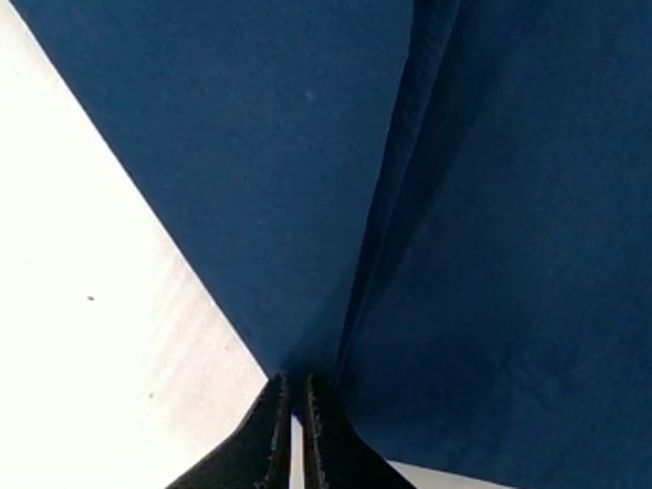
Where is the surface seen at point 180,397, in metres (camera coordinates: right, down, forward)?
(-0.032, 0.033, 0.158)

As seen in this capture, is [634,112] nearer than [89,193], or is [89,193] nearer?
[634,112]

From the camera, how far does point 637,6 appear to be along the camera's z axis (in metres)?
0.125

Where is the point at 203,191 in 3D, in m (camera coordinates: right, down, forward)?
(-0.024, -0.010, 0.146)

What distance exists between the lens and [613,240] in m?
0.133

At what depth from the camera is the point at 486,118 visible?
0.132 m

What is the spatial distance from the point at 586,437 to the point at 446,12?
8.3cm

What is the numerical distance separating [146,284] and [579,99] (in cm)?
9.1

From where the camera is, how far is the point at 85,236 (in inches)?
6.15

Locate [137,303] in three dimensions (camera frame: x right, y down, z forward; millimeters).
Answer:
(-40, 13, 157)

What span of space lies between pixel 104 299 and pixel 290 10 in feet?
0.235

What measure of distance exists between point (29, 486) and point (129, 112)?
0.309ft

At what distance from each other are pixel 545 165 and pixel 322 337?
0.053 metres

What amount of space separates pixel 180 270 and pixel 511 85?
0.242 feet

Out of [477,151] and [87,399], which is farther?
[87,399]

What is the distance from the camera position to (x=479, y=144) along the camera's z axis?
0.133 metres

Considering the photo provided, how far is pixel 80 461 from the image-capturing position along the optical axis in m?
0.167

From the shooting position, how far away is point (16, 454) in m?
0.171

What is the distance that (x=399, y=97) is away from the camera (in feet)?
0.436

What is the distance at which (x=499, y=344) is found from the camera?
14.1cm
